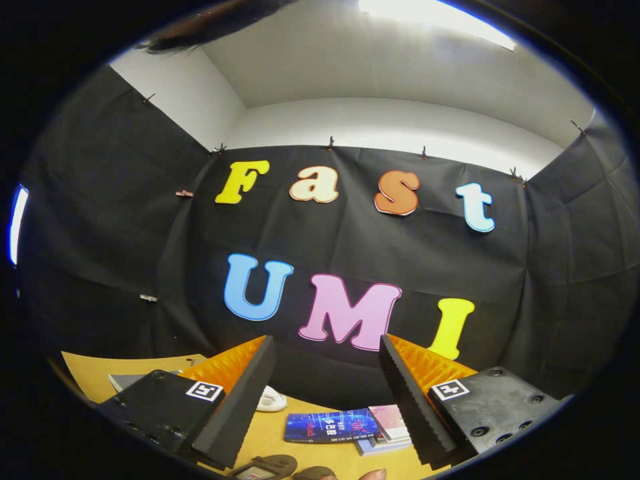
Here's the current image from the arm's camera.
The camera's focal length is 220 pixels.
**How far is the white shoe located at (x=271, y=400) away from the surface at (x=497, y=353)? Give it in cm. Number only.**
94.8

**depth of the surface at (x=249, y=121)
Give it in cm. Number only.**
193.2

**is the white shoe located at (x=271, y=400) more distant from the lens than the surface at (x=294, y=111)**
no

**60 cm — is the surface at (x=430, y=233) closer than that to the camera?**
no

